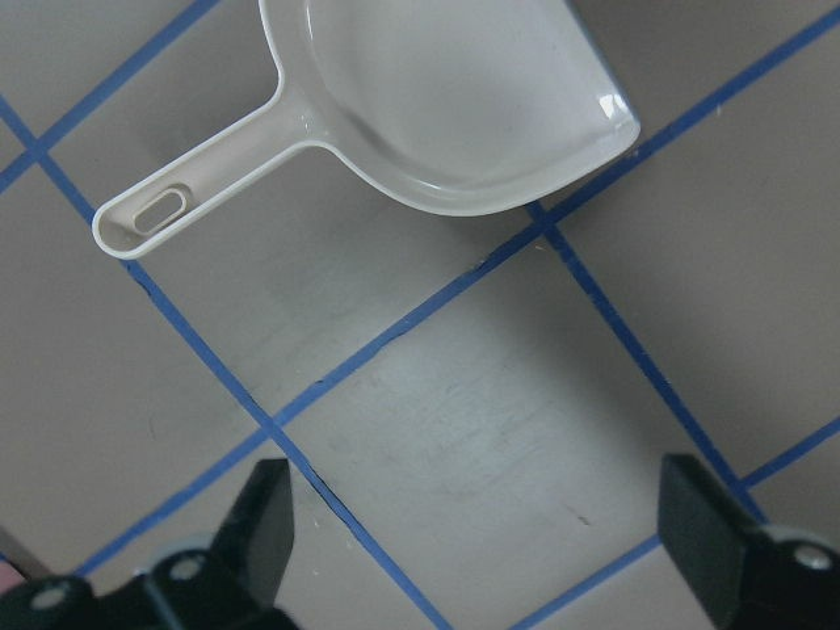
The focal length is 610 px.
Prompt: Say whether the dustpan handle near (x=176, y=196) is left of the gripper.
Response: Yes

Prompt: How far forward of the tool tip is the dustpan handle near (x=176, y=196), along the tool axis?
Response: Something like 197 millimetres.

